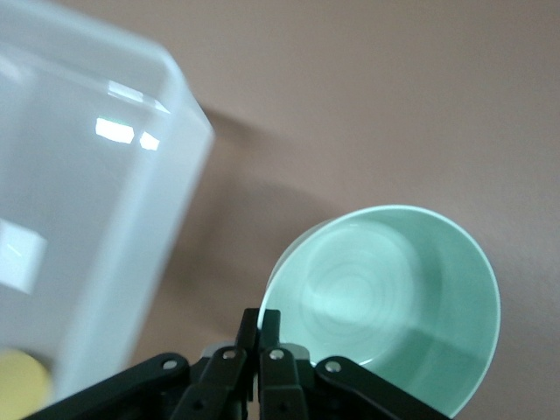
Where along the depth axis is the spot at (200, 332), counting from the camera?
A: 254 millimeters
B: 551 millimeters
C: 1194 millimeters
A
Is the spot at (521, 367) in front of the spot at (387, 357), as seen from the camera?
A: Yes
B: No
B
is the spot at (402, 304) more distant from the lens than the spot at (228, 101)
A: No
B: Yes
A
